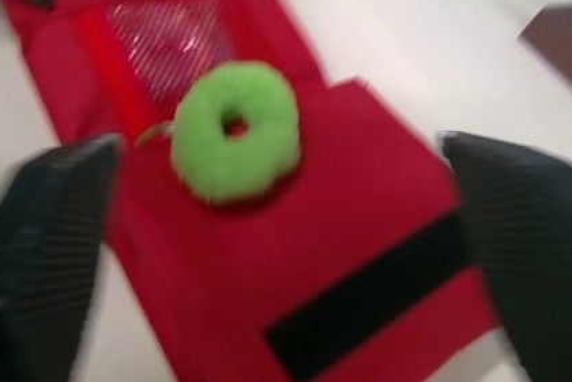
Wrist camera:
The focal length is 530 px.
Please state whether the green fuzzy ball is down or up from the red pouch in the image frame.

down

Is the green fuzzy ball more than 4 cm wide? Answer yes or no.

yes

Which way should someone move the red pouch so it appears centred left-to-right in the photo, with the camera unchanged?

right

